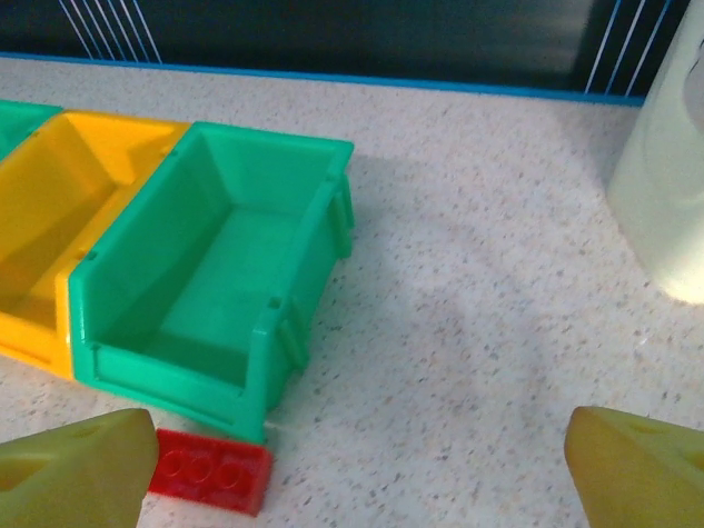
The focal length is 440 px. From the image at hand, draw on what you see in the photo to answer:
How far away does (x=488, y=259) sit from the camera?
312mm

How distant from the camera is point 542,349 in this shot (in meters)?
0.267

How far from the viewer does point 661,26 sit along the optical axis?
376mm

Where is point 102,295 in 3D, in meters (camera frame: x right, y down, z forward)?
(-0.141, 0.018, 0.245)

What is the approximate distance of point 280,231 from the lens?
1.114 feet

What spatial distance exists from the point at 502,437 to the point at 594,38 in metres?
0.371

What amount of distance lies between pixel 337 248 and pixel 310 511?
0.532ft

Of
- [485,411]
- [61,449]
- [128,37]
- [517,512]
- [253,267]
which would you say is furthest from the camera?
[128,37]

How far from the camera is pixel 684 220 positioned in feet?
0.835

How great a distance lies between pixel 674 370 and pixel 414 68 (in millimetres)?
374

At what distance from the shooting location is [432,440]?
0.793ft

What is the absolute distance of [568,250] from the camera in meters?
0.310

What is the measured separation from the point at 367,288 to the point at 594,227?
17.5cm

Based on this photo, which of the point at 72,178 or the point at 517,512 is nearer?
the point at 517,512

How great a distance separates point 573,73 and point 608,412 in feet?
1.449

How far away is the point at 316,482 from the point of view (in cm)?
23.4

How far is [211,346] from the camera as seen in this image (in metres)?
0.286

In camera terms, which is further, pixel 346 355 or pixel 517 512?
pixel 346 355

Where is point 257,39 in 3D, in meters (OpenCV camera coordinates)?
(-0.108, -0.257, 0.499)

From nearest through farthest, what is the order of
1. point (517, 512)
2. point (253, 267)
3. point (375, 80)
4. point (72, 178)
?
point (517, 512) < point (253, 267) < point (72, 178) < point (375, 80)

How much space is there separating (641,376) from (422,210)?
0.183 meters

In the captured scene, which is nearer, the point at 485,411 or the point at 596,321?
the point at 485,411

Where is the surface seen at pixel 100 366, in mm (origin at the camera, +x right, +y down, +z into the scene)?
(-142, 58, 244)
